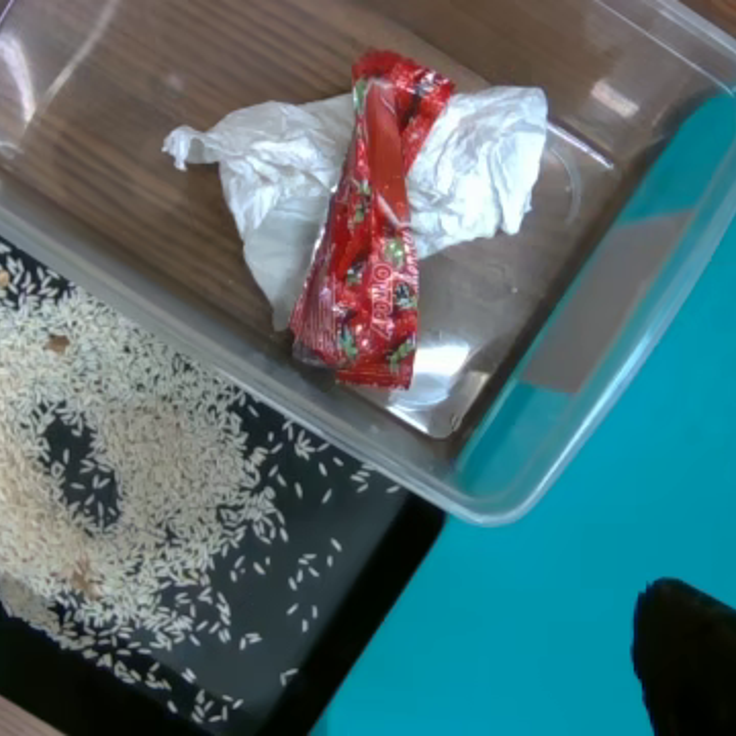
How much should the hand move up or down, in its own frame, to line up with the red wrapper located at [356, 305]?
down by 2.2 centimetres
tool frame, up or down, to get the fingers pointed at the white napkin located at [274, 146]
up
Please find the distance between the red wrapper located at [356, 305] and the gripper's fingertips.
18.3 centimetres
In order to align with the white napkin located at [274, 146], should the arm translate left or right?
left
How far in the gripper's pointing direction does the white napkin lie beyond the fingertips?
20.1 centimetres
